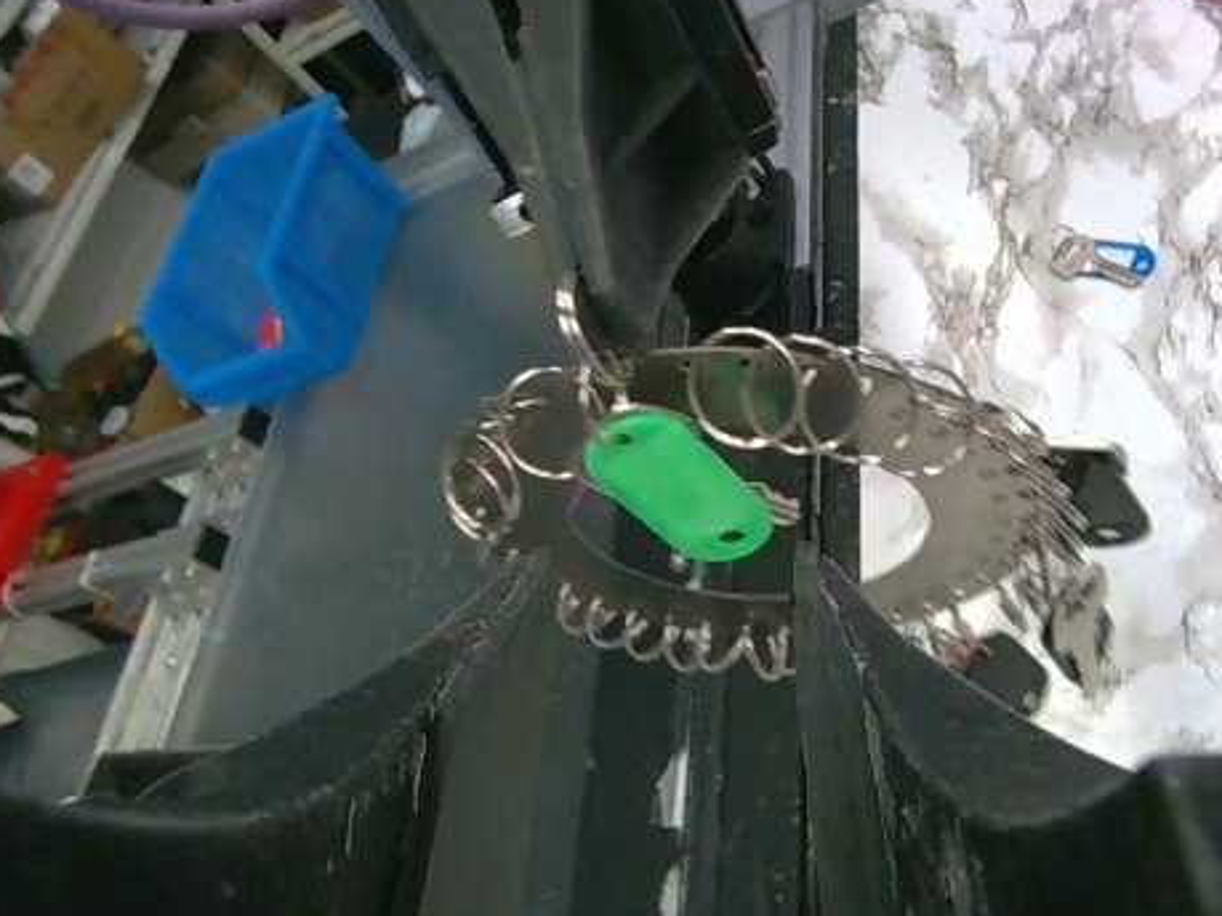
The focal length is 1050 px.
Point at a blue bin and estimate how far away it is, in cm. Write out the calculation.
Location: (240, 342)
Endpoints: (215, 407), (337, 126)
Size in the image = √((337 - 215)² + (407 - 126)²) = 306 px
Real size ≈ 26.3 cm
Depth = focal length × real size / size in the image = 1050 × 26.3 / 306 = 90.2 cm
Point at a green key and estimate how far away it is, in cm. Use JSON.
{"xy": [653, 467], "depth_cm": 19.0}
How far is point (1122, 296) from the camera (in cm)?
53.4
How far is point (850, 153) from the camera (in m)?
0.703
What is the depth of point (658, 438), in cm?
18.7
